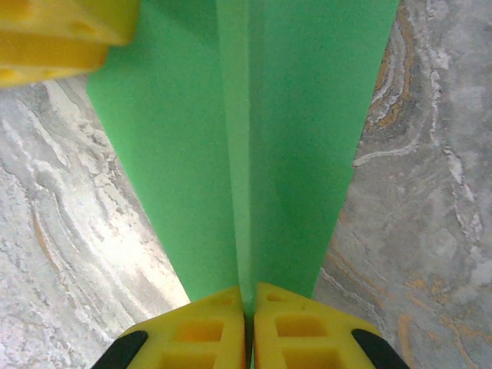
> According to the camera on the gripper, do we move up or down to point at the thin bright green paper sheet at (231, 111)?
Camera frame says up.
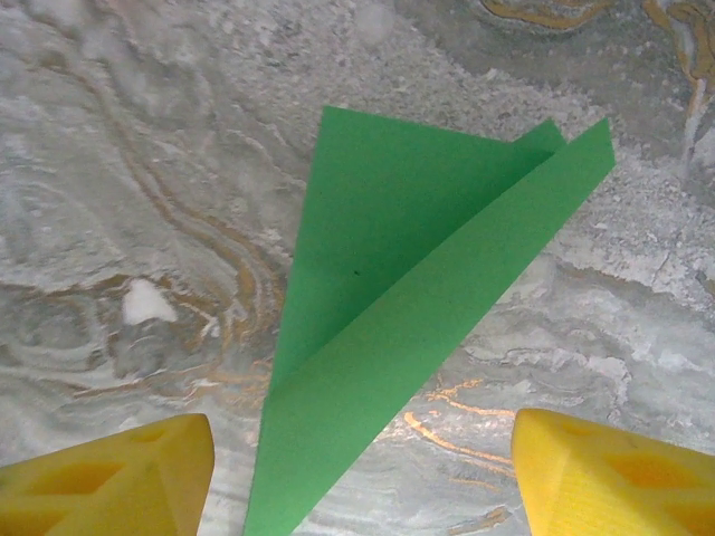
> According to the camera on the gripper, do we move up or down to point at the thin bright green paper sheet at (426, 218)?
Camera frame says up.
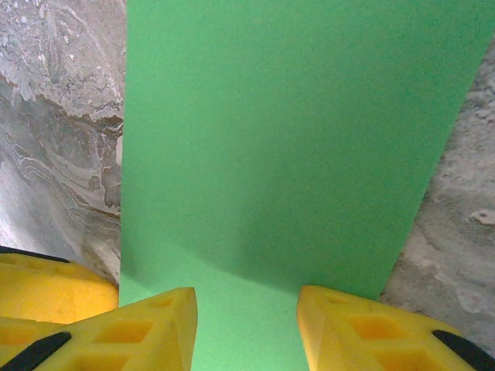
> According to the camera on the gripper, do we move up or down to point at the thin bright green paper sheet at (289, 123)?
Camera frame says up.
